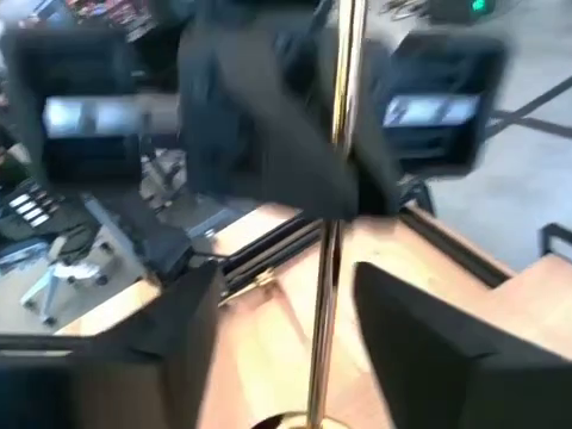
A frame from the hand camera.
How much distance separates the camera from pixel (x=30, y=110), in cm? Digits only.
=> 13
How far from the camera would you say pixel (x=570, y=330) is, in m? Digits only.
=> 0.29
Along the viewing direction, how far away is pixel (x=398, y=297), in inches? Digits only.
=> 3
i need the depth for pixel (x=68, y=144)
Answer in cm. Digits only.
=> 14
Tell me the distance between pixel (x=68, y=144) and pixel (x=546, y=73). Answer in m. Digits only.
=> 2.72
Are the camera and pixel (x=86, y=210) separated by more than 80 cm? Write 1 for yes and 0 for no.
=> 1
